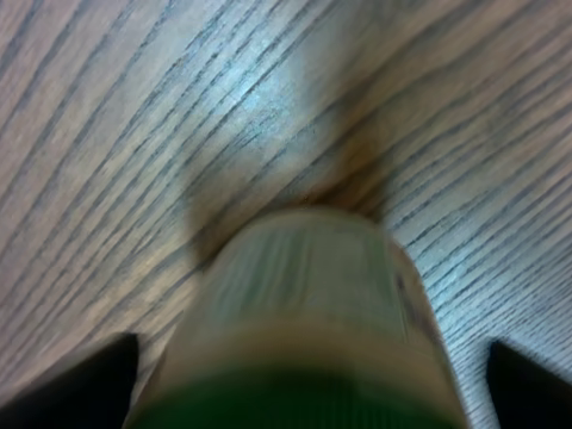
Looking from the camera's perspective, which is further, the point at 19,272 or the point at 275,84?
the point at 19,272

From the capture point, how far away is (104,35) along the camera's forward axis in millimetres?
119

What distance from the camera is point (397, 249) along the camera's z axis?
0.424ft

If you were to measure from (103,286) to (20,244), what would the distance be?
0.105 ft

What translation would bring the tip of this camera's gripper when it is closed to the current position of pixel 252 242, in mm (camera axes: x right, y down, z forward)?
(-16, -26, 20)

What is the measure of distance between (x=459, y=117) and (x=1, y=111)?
0.145 m

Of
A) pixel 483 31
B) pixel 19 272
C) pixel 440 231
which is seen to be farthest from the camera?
pixel 19 272

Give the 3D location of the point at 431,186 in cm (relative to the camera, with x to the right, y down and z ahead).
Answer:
(4.8, -0.9, 12.4)

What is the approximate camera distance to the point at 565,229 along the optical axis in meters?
0.125

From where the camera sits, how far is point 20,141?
13.2 centimetres

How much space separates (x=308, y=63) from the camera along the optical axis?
11.6 cm

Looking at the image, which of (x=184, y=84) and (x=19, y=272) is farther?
(x=19, y=272)

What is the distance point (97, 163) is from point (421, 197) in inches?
4.27

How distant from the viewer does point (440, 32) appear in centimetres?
10.9

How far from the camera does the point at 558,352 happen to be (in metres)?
0.141

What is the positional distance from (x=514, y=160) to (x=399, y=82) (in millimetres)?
45

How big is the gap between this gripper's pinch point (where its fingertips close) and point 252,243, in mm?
36

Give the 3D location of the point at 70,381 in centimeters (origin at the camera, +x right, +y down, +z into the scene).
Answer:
(-3.8, 3.0, 7.2)

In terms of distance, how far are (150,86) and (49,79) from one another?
32mm

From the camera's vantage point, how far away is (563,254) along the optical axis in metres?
0.128

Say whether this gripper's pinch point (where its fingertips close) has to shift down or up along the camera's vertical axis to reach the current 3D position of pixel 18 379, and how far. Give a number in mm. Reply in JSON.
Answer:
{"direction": "down", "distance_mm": 34}

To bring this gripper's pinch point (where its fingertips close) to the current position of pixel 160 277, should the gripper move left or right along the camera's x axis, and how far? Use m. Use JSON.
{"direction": "left", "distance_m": 0.052}

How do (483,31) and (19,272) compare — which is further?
(19,272)

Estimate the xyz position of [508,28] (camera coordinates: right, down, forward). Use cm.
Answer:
(6.5, -5.4, 10.7)

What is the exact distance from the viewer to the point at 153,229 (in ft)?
0.455

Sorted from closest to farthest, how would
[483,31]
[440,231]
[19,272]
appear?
[483,31]
[440,231]
[19,272]

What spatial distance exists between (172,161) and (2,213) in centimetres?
6.5
